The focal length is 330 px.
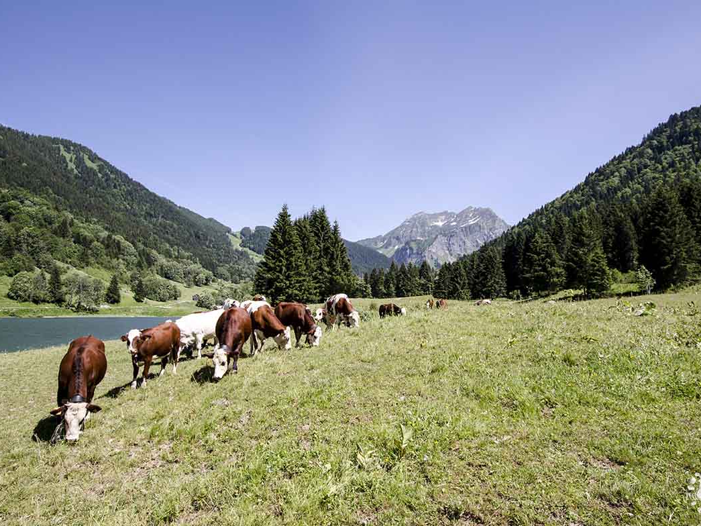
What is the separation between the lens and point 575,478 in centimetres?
483

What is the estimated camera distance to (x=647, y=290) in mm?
47203

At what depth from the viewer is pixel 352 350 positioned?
470 inches

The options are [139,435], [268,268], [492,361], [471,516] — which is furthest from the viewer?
[268,268]

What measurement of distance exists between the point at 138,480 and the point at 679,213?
6789cm

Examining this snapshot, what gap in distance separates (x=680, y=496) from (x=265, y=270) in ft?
156

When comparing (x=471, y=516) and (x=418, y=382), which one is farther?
(x=418, y=382)

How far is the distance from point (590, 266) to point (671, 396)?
186 ft

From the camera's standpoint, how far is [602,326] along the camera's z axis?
1156 cm

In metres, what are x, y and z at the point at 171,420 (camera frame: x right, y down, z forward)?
(-4.35, 3.83, 7.94)

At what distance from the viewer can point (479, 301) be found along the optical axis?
177ft

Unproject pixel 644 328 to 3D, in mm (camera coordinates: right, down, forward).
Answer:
(9910, 2219, 11020)

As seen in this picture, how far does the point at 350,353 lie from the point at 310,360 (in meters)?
1.43

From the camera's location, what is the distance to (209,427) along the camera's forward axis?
290 inches

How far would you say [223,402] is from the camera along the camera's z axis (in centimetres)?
867

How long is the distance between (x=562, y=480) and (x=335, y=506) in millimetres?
3387

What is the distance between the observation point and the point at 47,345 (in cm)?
3808

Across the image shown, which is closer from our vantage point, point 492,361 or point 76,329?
point 492,361

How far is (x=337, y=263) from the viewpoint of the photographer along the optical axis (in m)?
61.0

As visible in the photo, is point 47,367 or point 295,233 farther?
point 295,233

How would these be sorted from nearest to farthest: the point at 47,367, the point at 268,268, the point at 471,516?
1. the point at 471,516
2. the point at 47,367
3. the point at 268,268

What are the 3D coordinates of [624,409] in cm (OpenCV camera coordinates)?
(537, 288, 641)

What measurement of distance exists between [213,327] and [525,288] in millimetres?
74749
